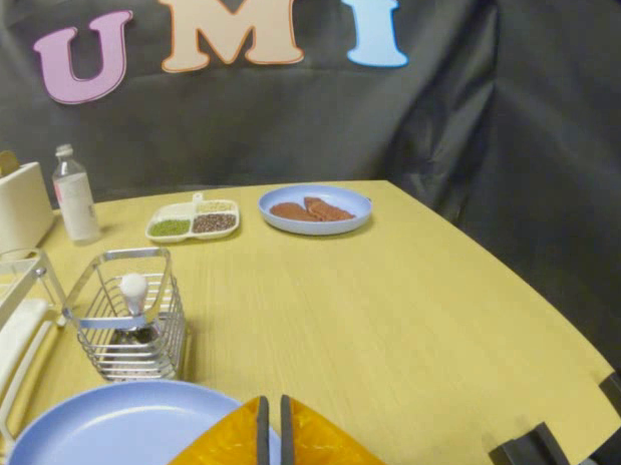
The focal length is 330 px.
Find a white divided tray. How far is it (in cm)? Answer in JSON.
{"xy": [199, 207], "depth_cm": 60.6}
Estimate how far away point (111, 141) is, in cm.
70.6
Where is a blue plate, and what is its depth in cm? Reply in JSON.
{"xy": [333, 194], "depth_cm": 61.3}
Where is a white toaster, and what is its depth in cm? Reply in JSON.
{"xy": [3, 207], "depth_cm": 39.7}
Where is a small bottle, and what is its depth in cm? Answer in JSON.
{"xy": [74, 197], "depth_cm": 46.4}
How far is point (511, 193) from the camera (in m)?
0.742
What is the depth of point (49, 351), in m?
0.294
